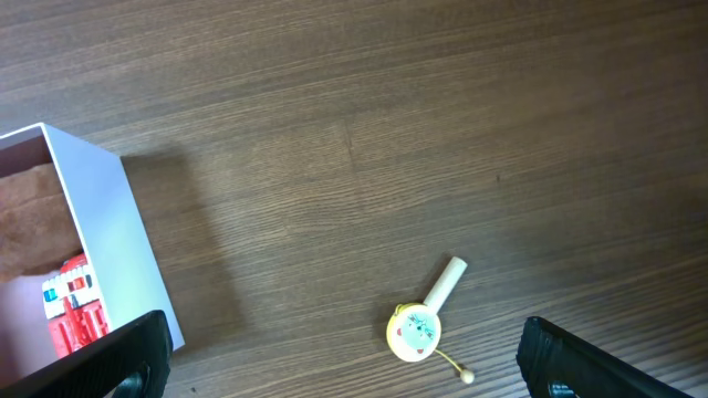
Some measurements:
What's the spacing between the jaw tips and the red toy fire truck? 261 mm
